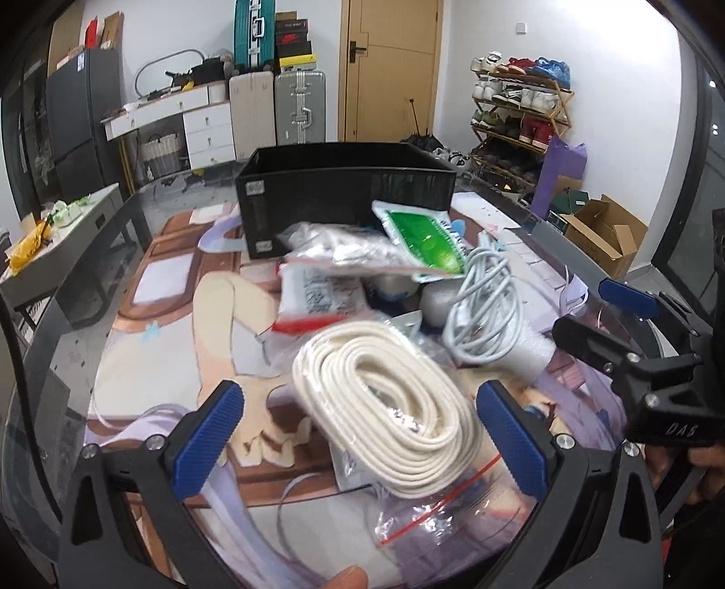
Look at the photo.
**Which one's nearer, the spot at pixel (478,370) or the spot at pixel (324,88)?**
The spot at pixel (478,370).

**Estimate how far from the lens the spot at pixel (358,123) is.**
Around 86.3 inches.

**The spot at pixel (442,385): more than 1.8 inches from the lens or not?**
Yes.

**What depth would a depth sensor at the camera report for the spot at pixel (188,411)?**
Around 4.7 inches.

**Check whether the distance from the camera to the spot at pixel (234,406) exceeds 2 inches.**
Yes.

